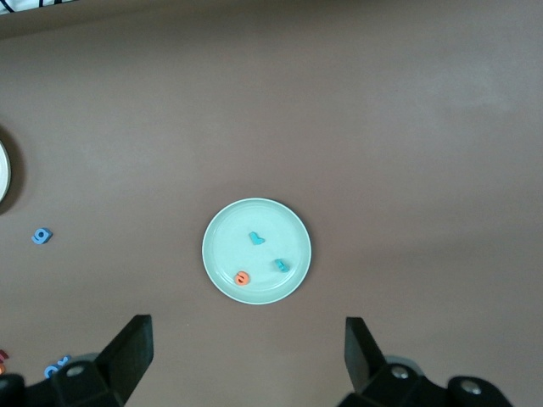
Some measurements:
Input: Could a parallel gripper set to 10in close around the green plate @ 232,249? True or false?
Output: True
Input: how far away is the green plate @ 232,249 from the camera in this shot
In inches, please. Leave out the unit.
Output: 24.3
